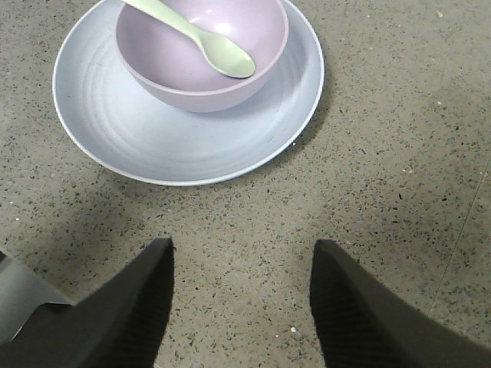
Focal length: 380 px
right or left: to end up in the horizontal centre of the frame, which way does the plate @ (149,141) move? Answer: Right.
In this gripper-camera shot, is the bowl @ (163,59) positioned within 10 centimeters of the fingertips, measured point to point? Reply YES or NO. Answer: NO.
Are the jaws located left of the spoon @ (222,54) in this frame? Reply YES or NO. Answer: NO.
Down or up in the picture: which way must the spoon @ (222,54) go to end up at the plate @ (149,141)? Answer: Down.
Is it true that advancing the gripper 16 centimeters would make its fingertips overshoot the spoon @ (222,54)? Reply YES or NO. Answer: NO.
